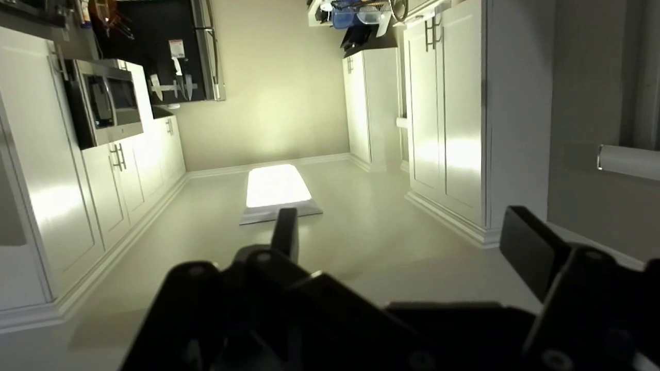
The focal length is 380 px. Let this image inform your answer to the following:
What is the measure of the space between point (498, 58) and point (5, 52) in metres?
2.059

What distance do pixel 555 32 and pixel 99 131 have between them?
236.3 centimetres

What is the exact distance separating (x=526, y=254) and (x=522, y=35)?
1981 millimetres

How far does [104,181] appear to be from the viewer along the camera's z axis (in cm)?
219.8

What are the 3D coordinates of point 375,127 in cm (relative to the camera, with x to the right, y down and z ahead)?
(49.1, -67.0, 428.9)

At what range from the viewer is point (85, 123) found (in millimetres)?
1920

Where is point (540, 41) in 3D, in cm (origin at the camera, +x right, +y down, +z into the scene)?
(99.4, -69.2, 180.3)

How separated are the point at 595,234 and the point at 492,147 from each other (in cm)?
60.2

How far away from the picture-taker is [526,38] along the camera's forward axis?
1.789m

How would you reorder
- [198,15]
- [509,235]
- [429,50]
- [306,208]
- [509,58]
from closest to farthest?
1. [509,235]
2. [509,58]
3. [429,50]
4. [306,208]
5. [198,15]

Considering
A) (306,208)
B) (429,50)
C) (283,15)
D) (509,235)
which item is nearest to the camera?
(509,235)

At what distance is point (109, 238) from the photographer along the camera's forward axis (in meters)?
2.149

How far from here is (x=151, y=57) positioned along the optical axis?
11.670 ft

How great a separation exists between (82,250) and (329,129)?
11.276 ft

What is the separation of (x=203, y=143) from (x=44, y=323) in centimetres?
324.9

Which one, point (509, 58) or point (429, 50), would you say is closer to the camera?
point (509, 58)

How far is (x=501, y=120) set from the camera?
6.132 ft

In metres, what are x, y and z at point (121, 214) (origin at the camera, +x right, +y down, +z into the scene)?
(-1.317, 0.177, 2.377)

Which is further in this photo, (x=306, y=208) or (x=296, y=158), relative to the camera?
(x=296, y=158)

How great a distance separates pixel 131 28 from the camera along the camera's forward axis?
345.9 centimetres

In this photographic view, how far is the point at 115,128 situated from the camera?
2.318m

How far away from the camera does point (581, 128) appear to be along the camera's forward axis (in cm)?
170.8
